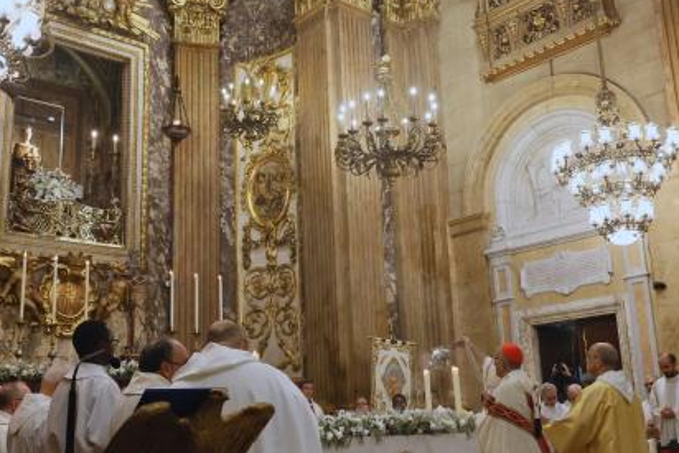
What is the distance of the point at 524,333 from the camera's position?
10.4m

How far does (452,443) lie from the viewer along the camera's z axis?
629cm

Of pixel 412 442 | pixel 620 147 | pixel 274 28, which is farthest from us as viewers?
pixel 274 28

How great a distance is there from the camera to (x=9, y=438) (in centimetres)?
419

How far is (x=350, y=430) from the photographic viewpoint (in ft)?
18.3

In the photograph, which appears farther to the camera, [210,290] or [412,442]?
[210,290]

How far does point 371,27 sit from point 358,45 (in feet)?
1.83

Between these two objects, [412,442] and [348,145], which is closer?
[412,442]

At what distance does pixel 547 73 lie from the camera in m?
10.8

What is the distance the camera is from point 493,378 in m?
6.59

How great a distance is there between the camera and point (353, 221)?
10667 mm

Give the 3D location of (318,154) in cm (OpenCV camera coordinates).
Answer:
(-30, -103, 1101)

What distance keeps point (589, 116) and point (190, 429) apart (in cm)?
939

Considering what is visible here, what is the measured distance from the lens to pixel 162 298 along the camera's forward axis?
1079cm

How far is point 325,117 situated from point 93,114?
339 cm

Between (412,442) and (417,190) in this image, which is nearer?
(412,442)

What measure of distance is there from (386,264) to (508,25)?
3926mm

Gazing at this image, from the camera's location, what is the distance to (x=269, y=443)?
338 cm

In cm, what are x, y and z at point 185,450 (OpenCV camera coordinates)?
(-40, 58, 192)

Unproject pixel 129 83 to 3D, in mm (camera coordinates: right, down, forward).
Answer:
(-3061, -2070, 11194)

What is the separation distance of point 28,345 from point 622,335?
735 centimetres

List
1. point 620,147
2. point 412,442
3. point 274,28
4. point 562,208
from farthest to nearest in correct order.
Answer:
point 274,28, point 562,208, point 620,147, point 412,442

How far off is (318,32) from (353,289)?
3.89m
